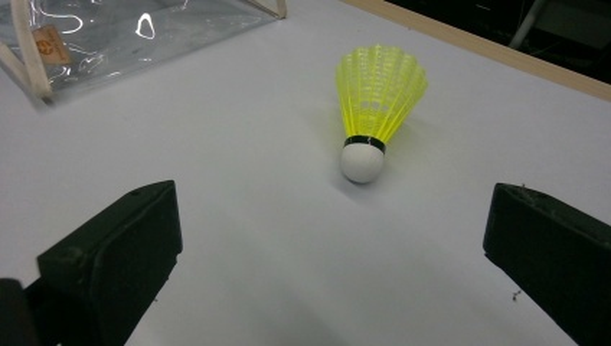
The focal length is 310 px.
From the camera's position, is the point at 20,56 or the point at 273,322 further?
the point at 20,56

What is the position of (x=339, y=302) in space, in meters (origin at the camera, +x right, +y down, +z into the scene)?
(0.017, 0.063, 0.153)

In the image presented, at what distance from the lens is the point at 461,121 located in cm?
24.8

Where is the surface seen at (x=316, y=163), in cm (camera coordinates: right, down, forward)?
(0.8, -0.6, 21.2)

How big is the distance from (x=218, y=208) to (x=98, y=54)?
0.21 metres

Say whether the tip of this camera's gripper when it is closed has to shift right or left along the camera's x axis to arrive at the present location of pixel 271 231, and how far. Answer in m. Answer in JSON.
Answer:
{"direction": "left", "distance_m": 0.028}

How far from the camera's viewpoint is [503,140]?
236mm

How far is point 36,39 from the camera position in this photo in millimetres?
240

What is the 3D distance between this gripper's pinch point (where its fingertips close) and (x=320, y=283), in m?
0.07

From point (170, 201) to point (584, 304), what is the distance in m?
0.09

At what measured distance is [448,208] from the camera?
0.19 m

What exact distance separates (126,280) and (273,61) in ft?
0.87

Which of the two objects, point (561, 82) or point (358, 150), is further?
point (561, 82)

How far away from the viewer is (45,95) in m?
0.23

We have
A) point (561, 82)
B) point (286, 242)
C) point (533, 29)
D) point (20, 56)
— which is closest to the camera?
point (286, 242)

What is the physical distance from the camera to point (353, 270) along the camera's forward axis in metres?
0.16

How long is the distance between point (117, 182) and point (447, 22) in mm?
1986

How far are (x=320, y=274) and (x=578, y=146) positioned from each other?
22.6 cm

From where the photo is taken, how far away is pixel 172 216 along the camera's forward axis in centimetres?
8.0

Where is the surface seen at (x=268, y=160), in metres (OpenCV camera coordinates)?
(-0.024, -0.008, 0.212)

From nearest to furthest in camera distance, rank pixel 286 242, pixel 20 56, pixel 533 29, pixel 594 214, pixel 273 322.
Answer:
pixel 273 322 → pixel 286 242 → pixel 594 214 → pixel 20 56 → pixel 533 29

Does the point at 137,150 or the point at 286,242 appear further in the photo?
the point at 137,150

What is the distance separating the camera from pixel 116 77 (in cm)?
26.5

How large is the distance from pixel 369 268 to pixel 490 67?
0.838ft

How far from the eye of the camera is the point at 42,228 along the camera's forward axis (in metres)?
0.17

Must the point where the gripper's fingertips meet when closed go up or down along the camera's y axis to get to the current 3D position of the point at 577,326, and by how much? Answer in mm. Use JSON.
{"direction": "down", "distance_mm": 25}

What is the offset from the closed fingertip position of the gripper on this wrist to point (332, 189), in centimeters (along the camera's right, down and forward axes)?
(0.8, 0.4, 8.6)
